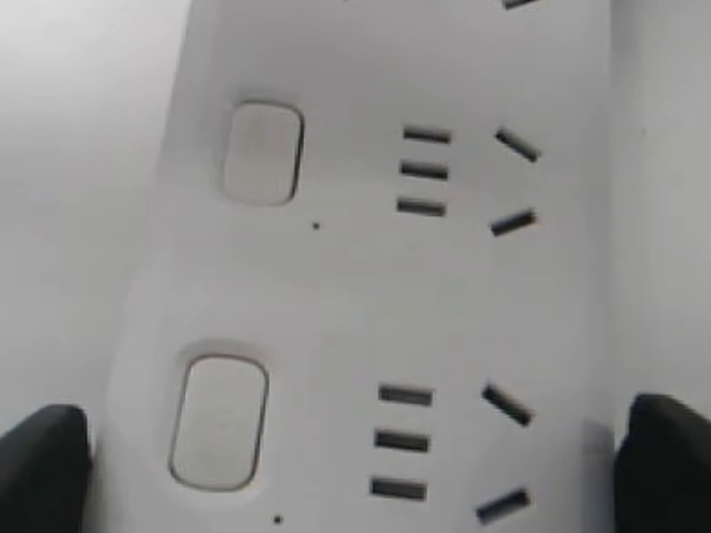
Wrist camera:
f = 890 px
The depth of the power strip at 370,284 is 4.7 inches.
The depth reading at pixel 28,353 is 5.9 inches.
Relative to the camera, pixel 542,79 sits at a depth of 5.3 inches.
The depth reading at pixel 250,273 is 4.7 inches.
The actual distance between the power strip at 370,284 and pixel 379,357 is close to 0.4 inches.
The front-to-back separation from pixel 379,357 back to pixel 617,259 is 2.0 inches.
